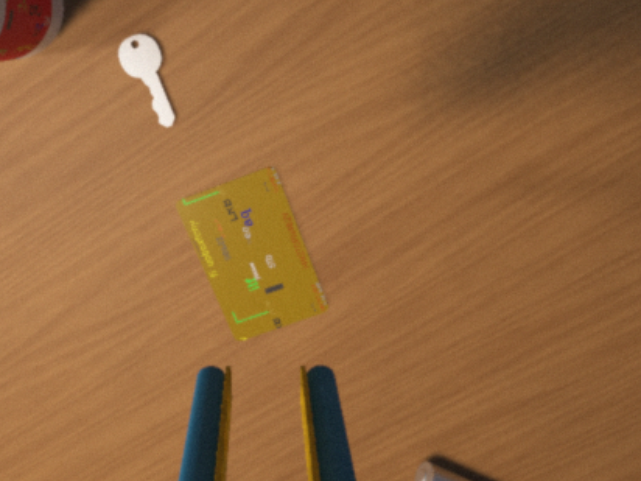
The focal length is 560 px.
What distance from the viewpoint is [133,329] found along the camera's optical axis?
0.30 metres

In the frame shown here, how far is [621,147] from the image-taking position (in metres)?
0.29

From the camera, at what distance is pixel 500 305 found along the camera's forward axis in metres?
0.32

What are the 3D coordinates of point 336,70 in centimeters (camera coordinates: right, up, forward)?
(0.8, 8.1, 26.3)

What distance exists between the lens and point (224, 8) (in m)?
0.25

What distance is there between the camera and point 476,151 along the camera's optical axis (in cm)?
28.5

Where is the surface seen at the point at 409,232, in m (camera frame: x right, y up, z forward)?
(0.045, 0.005, 0.298)

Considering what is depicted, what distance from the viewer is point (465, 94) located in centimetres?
27.4

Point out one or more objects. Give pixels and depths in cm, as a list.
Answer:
- card (252, 254): 29.2 cm
- key (147, 70): 25.0 cm

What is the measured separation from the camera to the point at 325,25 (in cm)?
25.5

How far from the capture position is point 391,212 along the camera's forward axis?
0.29m
